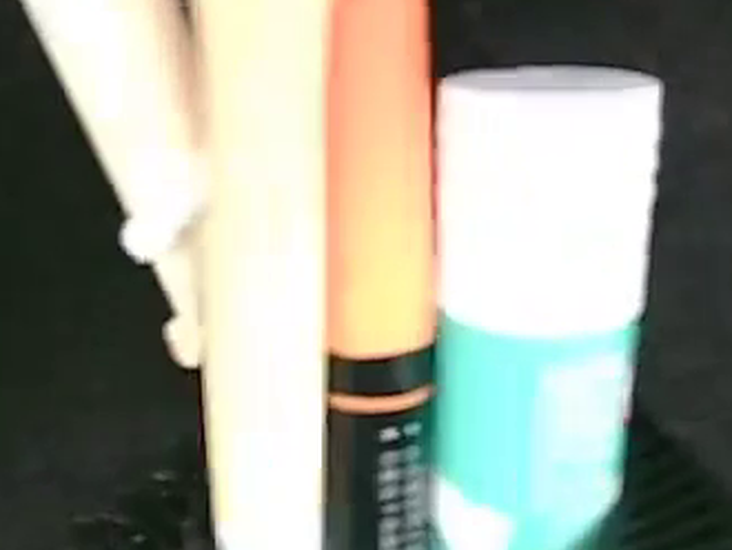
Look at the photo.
Give a pixel on a glue stick, and its distance along the optical axis in metres. If something is missing from the image, reply 'N/A'.

(535, 438), 0.10 meters

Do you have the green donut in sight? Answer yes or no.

No.

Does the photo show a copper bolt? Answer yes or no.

No.

Can you tell how far the orange marker is from the camera (metres)? A rough figure will do. If something is missing from the image, reply 'N/A'.

0.09 meters.

